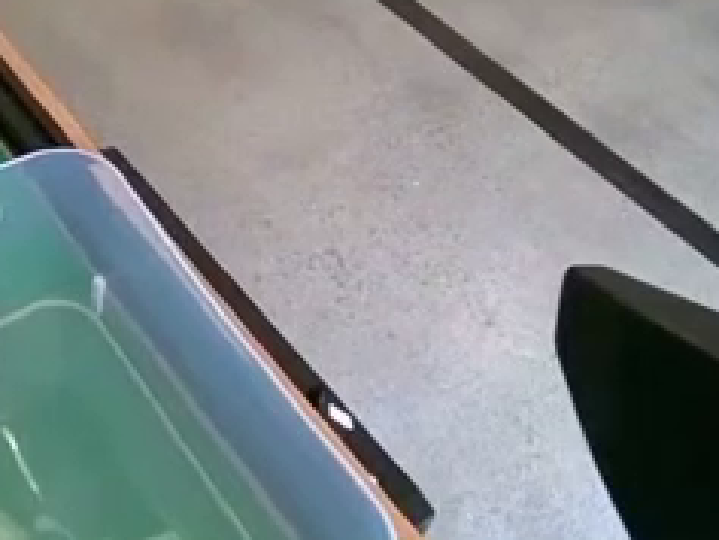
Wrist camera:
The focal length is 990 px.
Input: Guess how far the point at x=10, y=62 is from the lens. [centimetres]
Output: 46.4 cm.
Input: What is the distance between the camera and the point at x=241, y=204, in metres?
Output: The camera is 1.562 m from the point at x=241, y=204.
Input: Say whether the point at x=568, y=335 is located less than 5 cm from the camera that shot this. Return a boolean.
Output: False
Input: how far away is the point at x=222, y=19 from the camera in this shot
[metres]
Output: The point at x=222, y=19 sits about 1.832 m away.
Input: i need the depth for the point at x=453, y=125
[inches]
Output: Close to 70.3 in.
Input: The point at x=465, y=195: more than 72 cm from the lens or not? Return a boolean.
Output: True
